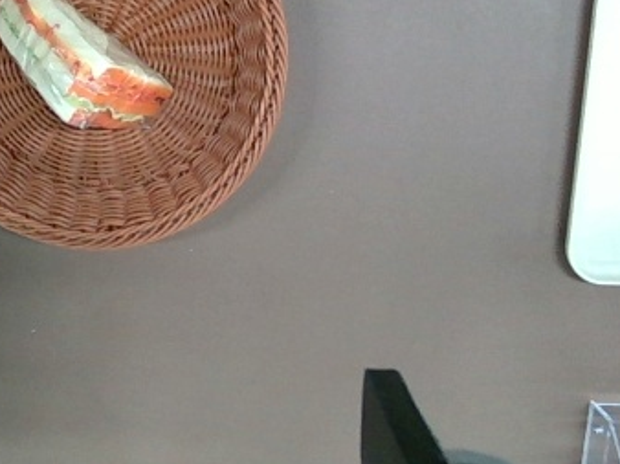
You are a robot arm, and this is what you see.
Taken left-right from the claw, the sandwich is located 7.2 cm to the left.
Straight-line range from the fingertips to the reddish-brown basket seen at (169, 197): 39.8 cm.
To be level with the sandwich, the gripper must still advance 31.5 cm.
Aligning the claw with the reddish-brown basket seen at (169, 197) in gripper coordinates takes 1.9 cm to the left and 4.9 cm down.
